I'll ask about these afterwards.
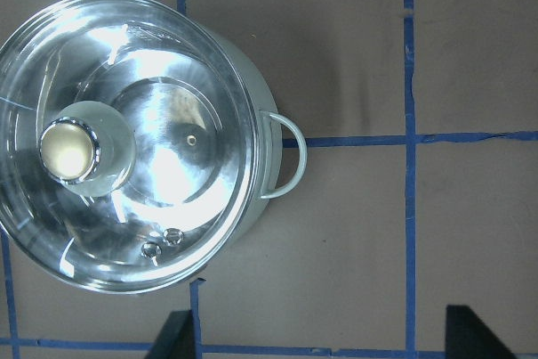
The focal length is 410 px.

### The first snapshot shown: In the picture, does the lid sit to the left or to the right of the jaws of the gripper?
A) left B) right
A

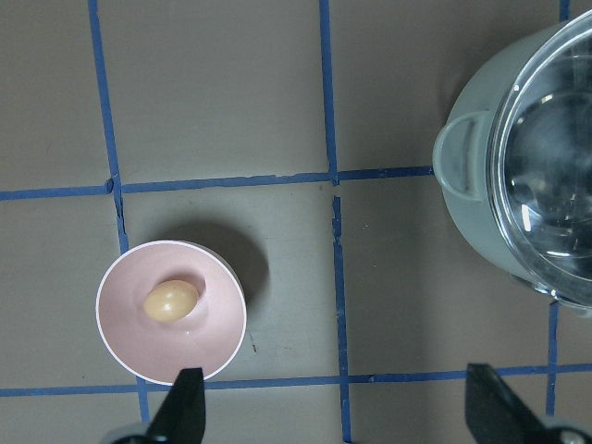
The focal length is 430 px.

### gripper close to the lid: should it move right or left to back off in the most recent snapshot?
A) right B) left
B

